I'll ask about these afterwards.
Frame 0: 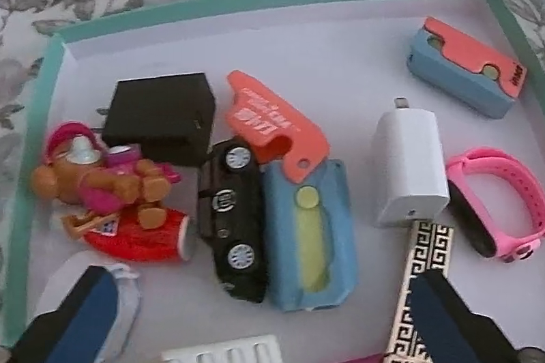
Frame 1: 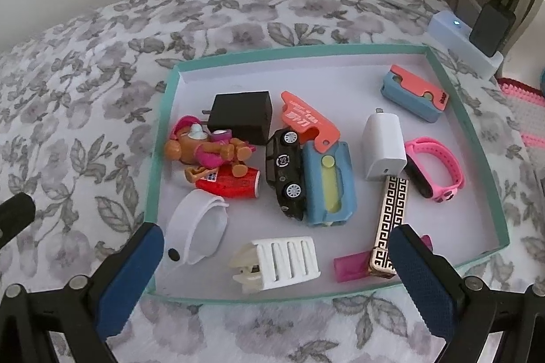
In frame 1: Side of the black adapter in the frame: right.
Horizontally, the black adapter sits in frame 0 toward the left.
